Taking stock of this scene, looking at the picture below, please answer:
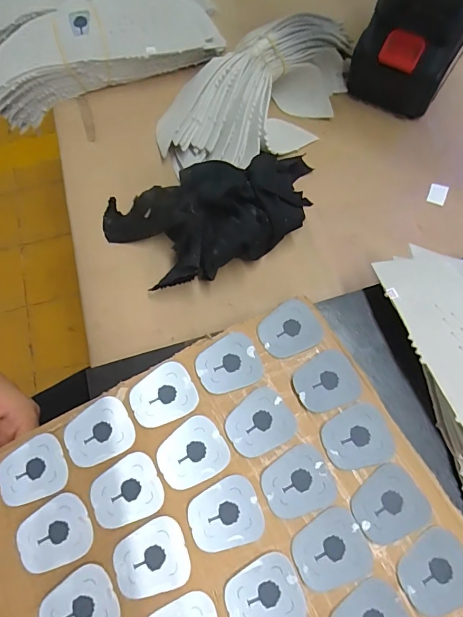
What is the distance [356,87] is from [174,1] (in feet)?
0.584

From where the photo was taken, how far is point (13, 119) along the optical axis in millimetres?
384

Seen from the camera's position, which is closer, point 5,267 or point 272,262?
point 272,262

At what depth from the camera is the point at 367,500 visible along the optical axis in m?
0.224

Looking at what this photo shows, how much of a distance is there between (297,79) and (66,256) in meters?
0.963

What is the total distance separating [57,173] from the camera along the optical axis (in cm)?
126.5

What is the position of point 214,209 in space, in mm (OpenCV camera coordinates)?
(-11, -66, 271)

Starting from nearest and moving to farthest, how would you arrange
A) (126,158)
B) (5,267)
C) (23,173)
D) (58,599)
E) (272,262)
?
(58,599) < (272,262) < (126,158) < (5,267) < (23,173)

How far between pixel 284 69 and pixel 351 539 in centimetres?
34.2

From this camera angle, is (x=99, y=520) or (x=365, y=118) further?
(x=365, y=118)

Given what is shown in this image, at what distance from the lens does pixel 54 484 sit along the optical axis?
232 mm

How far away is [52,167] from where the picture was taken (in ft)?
4.216

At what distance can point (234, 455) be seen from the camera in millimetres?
235

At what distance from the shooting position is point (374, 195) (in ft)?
1.090

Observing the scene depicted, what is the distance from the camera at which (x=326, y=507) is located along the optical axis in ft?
0.729

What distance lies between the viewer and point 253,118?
32.2cm

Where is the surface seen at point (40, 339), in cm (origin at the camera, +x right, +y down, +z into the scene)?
(-51.3, 8.3, 109.2)

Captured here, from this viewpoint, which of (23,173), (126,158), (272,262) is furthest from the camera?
(23,173)

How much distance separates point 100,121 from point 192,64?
0.331 feet

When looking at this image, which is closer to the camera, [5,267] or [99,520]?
[99,520]

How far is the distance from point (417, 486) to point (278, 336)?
11.4cm

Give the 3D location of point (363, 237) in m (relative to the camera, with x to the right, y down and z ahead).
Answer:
(0.102, -0.055, 0.314)

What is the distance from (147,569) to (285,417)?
0.109m
